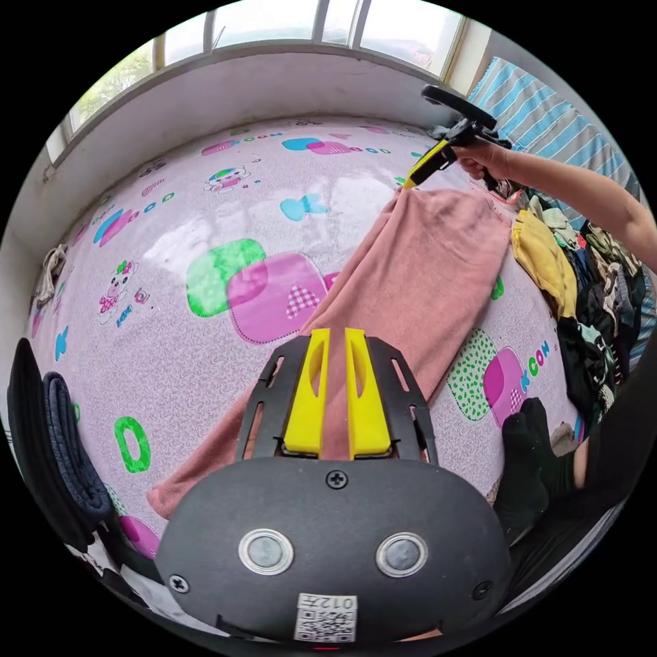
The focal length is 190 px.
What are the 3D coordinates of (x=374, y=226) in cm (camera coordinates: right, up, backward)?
(7.2, 17.6, -29.0)

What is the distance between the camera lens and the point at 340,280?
246 millimetres

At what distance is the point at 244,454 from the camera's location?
0.058 metres

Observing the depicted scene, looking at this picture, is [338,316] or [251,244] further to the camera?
[251,244]

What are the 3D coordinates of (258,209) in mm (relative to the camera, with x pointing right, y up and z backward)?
(-136, 230, -303)

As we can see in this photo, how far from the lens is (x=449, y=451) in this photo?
19.7 centimetres

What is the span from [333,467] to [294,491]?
1.4 cm

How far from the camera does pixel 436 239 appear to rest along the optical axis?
29.8 cm

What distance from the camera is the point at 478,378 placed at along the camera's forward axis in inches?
9.26

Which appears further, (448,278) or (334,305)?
(448,278)

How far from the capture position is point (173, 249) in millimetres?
260

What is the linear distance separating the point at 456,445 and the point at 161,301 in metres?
0.477

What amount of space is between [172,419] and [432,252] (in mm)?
458

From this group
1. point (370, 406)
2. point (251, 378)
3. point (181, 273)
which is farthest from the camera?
point (181, 273)

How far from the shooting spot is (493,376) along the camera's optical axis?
23.9 centimetres

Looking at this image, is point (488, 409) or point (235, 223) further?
point (235, 223)

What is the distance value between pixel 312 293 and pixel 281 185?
0.285 metres

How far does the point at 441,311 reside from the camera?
235 millimetres

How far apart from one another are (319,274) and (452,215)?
1.134 feet

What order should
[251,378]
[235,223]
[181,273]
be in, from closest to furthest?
[251,378], [181,273], [235,223]

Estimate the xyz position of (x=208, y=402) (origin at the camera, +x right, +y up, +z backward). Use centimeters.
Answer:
(-14.6, -8.3, -19.4)

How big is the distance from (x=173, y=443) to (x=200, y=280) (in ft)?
0.753

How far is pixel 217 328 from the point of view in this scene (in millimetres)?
223
